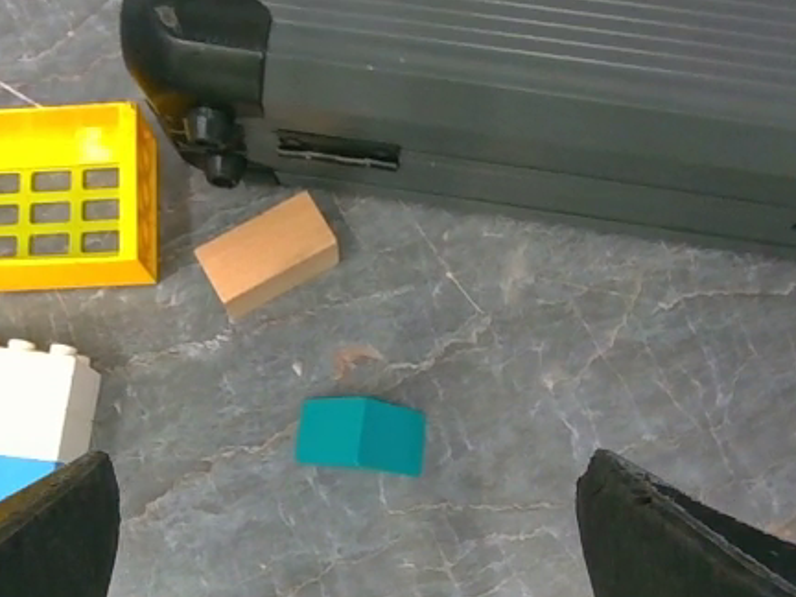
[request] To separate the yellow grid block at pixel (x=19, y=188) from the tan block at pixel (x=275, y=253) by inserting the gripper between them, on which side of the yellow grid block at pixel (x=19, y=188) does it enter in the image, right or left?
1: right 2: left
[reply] 1
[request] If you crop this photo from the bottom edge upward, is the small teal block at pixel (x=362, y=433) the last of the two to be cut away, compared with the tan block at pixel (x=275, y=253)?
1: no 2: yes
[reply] 1
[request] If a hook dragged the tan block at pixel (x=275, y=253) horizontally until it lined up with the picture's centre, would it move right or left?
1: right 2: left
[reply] 1
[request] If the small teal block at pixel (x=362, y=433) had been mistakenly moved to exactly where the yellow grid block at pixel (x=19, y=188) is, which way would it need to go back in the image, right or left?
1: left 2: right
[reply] 2
